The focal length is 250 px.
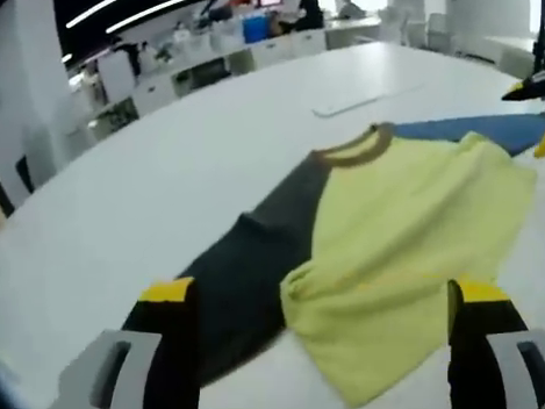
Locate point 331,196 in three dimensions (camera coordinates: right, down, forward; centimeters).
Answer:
(6.9, -0.9, 28.4)

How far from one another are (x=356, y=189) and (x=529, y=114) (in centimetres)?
48.5

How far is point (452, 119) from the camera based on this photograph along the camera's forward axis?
1.110 feet

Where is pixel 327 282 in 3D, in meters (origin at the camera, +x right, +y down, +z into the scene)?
(0.043, 0.066, 0.195)

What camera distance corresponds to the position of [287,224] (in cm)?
27.1

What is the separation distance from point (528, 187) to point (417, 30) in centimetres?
370.6

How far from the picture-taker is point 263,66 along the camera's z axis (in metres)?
2.068

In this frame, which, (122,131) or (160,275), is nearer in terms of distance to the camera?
(160,275)

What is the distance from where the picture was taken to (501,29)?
196.8cm

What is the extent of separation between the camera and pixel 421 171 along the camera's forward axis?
270mm

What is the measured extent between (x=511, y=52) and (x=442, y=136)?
6.529 ft

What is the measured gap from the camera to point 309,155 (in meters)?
0.352

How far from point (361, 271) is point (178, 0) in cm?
759.6

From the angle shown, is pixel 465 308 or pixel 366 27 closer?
pixel 465 308

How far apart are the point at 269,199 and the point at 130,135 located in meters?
0.655

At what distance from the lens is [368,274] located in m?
0.197

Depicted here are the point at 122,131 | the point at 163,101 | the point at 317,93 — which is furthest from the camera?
the point at 163,101

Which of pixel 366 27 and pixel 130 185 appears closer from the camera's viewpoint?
pixel 130 185

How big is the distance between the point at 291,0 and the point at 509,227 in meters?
7.413

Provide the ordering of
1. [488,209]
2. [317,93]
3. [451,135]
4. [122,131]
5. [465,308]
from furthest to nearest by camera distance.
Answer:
[122,131] > [317,93] > [451,135] > [488,209] > [465,308]

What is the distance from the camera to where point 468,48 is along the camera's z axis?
284.4cm

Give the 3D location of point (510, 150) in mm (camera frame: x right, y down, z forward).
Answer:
(362, -75, 240)

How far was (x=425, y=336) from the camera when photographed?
0.144 meters
